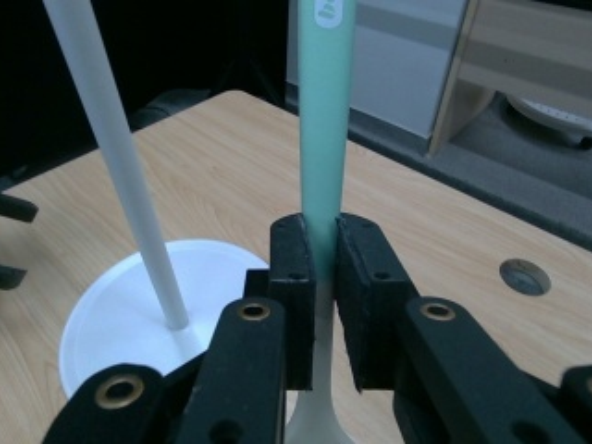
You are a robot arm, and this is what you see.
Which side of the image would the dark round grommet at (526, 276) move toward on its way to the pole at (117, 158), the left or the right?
Left
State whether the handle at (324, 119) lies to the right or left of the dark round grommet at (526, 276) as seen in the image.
Left
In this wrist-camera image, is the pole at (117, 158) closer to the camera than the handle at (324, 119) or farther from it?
Farther
